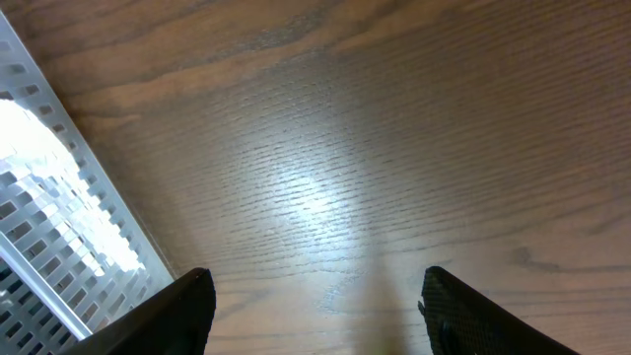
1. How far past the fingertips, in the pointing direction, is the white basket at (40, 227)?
0.097 metres
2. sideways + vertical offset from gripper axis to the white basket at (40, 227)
0.174 metres left, 0.043 metres down
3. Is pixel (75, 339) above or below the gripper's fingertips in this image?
below
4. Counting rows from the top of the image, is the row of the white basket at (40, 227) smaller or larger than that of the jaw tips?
smaller
